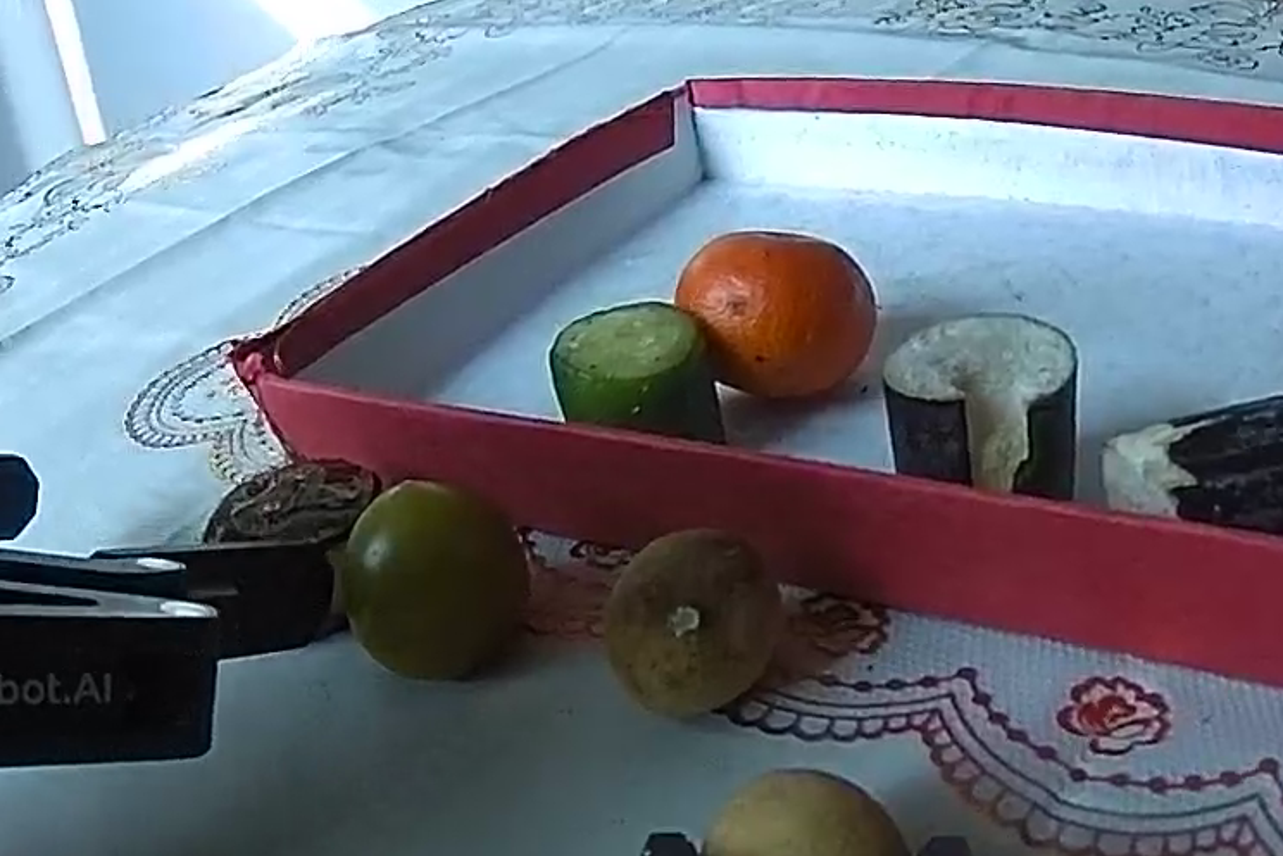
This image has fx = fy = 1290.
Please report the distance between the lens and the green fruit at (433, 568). 21 centimetres
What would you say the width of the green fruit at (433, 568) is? 3 centimetres
